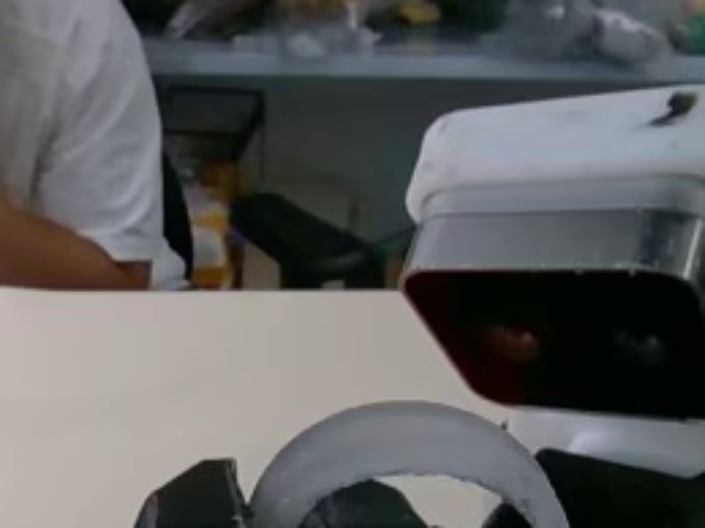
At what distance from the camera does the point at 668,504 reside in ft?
0.57

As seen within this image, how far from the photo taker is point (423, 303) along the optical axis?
0.511 ft

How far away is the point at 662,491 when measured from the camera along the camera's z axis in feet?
0.57

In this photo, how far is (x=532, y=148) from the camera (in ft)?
0.49

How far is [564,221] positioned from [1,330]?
553 millimetres

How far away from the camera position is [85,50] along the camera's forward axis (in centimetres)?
94.5

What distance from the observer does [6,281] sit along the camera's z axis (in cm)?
93.6

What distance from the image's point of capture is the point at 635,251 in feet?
0.45

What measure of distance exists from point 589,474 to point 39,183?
2.803 feet

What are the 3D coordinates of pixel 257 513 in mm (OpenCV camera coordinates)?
(-8, 20, 87)

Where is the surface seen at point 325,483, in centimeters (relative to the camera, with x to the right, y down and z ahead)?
(-0.2, 1.8, 8.8)

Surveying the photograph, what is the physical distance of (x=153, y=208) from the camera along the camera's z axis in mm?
1027

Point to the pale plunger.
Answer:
(409, 472)
